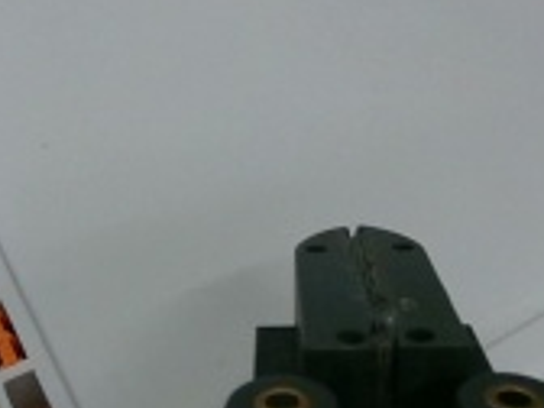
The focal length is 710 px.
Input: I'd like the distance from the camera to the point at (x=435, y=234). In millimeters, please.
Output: Depth: 117 millimetres.
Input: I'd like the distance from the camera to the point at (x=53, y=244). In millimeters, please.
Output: Depth: 122 millimetres.
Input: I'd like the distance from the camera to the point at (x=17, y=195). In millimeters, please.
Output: Depth: 131 millimetres.
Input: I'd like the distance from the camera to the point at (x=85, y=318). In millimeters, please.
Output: Depth: 96 millimetres.
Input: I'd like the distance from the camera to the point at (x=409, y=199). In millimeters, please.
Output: Depth: 126 millimetres.
